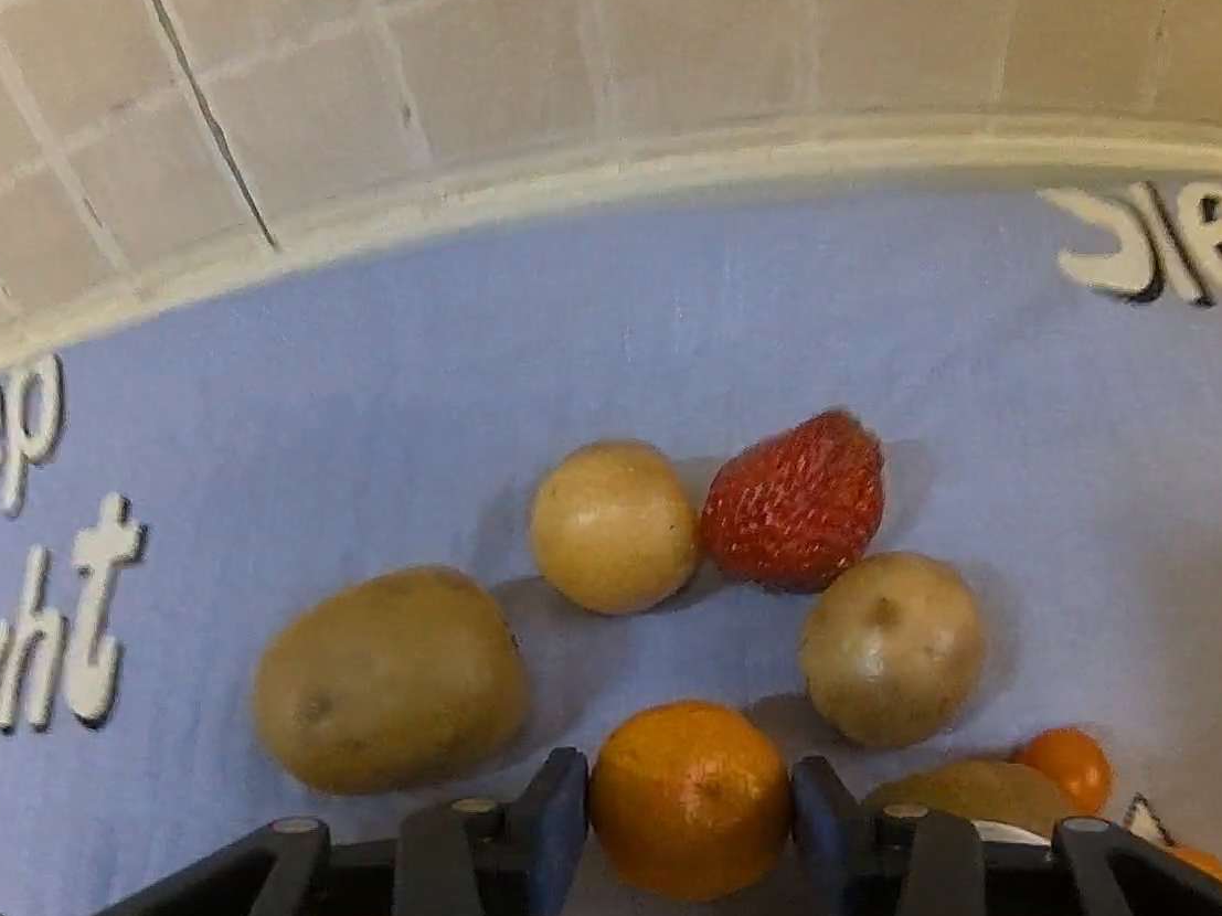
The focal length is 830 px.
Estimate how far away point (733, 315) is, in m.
0.26
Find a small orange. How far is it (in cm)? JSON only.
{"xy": [691, 806], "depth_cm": 12.0}
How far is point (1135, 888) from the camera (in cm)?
7.4
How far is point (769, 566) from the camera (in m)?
0.19
